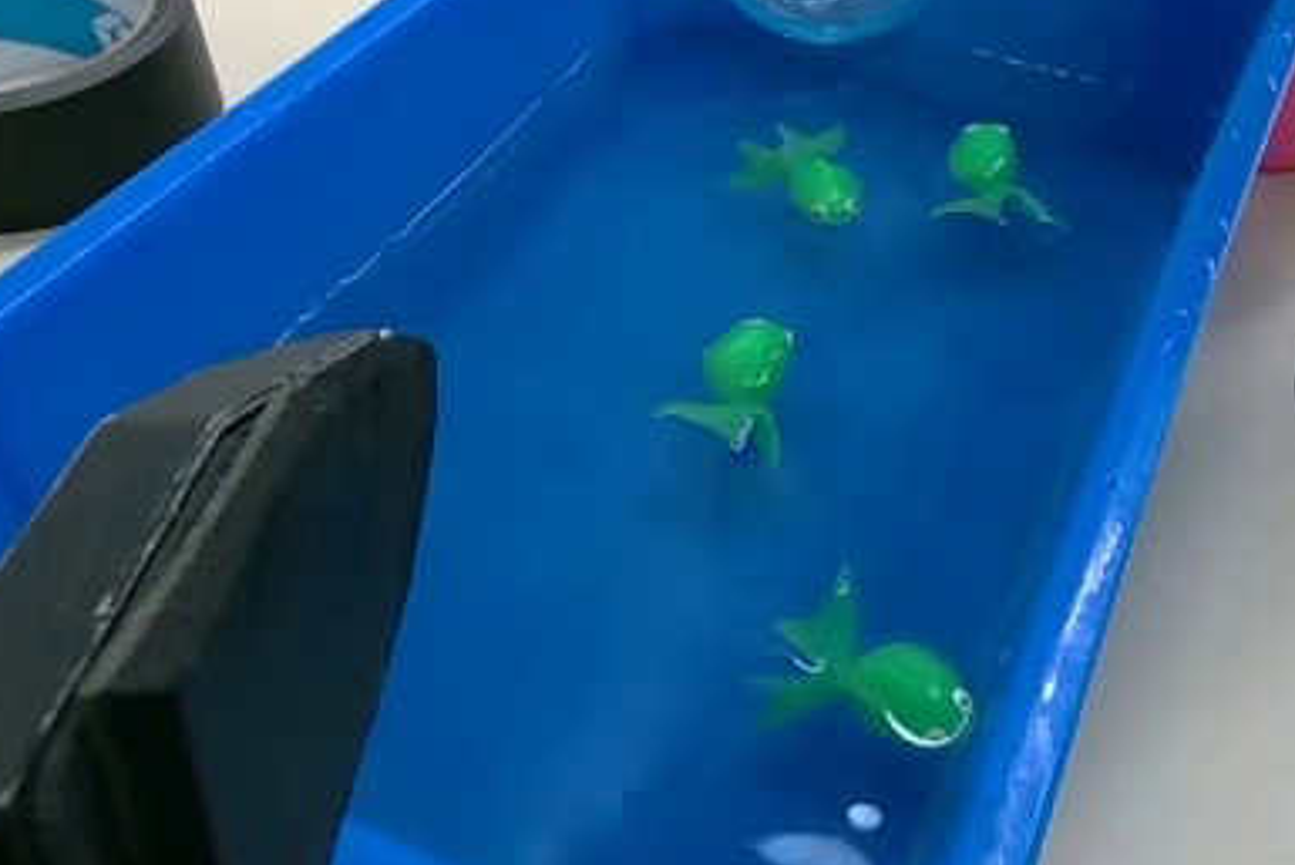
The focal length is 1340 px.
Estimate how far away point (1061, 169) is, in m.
0.35
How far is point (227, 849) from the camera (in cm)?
6.3
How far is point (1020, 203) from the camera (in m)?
0.34
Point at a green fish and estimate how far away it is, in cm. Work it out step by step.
Pixel: (909, 695)
Edges: (786, 624), (912, 745)
Apparent size = √((912 − 786)² + (745 − 624)²) = 175 px
True size ≈ 3.1 cm
Distance from the camera = focal length × true size / apparent size = 1340 × 3.1 / 175 = 23.7 cm
